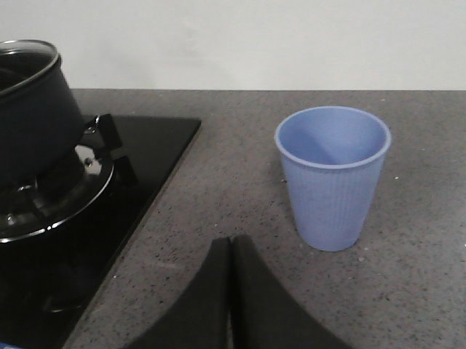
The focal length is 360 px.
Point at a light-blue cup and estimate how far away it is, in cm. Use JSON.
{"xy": [333, 175], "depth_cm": 24.2}
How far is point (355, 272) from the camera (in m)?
0.295
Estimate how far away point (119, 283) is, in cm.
31.8
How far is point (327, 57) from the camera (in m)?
0.518
